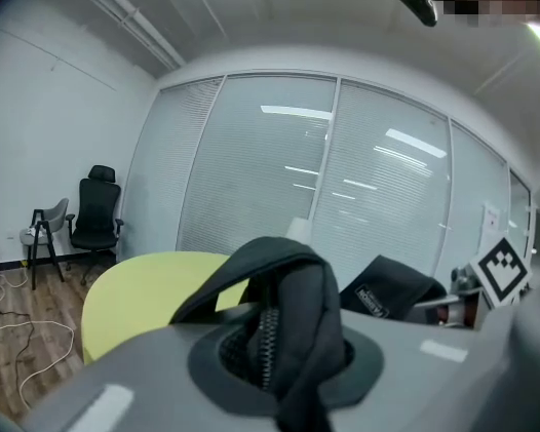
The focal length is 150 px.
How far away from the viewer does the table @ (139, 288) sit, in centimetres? 43.6 centimetres
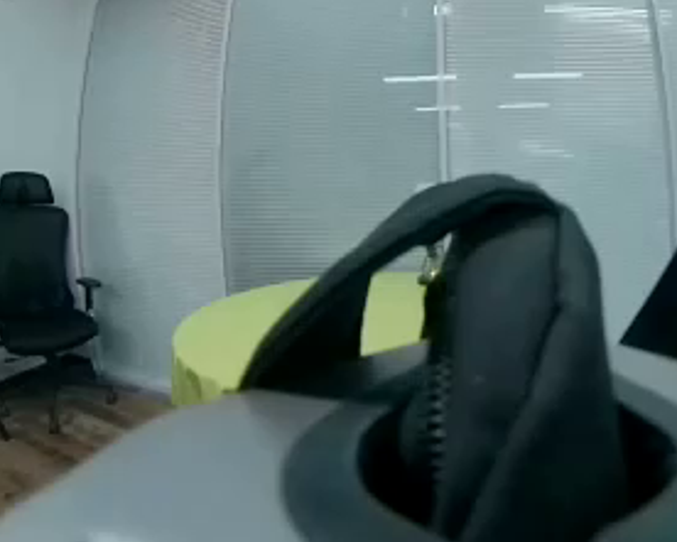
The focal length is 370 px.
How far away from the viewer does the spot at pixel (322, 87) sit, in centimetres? 165.9 centimetres
